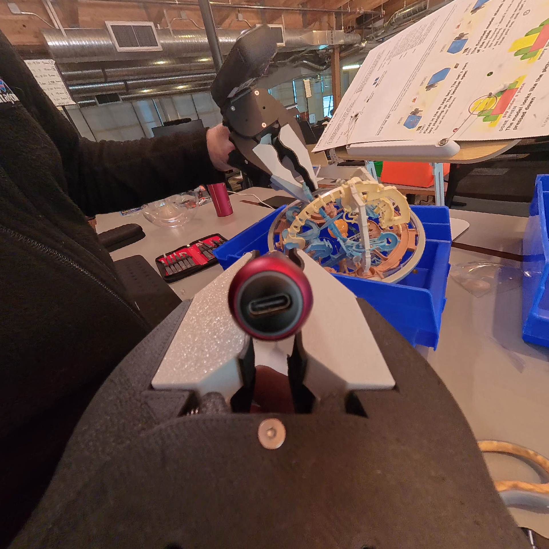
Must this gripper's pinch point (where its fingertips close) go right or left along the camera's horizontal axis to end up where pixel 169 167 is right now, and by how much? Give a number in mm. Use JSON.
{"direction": "left", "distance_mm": 177}

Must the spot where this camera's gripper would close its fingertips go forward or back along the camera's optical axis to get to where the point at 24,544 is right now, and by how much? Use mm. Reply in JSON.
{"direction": "back", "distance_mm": 114}

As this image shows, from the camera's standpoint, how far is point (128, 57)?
374.5 centimetres

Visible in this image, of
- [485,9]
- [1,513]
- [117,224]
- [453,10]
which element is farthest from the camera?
[117,224]

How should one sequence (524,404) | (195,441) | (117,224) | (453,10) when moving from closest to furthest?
1. (195,441)
2. (524,404)
3. (453,10)
4. (117,224)

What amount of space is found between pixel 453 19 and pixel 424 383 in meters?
0.637

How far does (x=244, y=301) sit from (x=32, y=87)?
409 mm

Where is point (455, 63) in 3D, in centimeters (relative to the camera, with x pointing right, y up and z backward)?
(28.9, 33.7, -36.9)

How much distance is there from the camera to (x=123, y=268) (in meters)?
0.569

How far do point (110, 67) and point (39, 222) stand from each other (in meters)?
6.787

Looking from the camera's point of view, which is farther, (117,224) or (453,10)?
(117,224)

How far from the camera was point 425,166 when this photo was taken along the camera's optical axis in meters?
1.502

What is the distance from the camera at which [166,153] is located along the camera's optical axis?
0.379 meters

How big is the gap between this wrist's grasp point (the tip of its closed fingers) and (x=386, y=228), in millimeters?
188

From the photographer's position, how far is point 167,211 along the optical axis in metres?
0.825

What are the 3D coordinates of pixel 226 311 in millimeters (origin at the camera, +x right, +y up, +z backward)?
(-18, -14, -86)

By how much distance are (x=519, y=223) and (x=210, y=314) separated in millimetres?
620

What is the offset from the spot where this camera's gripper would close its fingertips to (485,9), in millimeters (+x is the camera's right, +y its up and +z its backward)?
(330, 401, -209)

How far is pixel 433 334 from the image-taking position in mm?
226

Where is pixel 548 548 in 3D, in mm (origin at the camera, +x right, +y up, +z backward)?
(157, -157, -132)

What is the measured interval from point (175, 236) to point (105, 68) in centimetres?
632.0

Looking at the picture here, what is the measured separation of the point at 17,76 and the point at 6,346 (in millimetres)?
288

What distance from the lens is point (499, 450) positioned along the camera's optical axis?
0.579ft

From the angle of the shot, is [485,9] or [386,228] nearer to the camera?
[386,228]

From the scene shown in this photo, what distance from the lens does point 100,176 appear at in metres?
0.370

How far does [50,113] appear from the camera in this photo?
30.3 centimetres

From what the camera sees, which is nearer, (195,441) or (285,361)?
(195,441)
